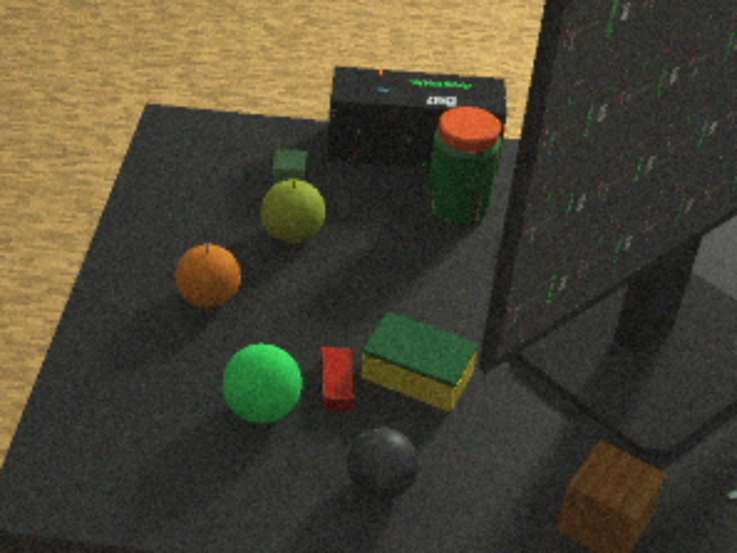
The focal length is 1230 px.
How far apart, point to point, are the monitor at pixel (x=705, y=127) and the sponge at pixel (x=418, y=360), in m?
about 0.304m

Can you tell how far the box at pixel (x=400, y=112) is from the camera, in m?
about 1.291m

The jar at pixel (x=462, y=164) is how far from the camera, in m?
about 1.213m

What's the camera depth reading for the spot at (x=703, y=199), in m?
about 1.017m

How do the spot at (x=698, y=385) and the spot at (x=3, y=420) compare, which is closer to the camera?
the spot at (x=698, y=385)

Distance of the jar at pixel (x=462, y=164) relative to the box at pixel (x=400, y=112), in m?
about 0.115m

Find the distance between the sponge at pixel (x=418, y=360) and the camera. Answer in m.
about 1.067m

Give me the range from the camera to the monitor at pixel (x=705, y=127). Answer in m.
about 0.946m

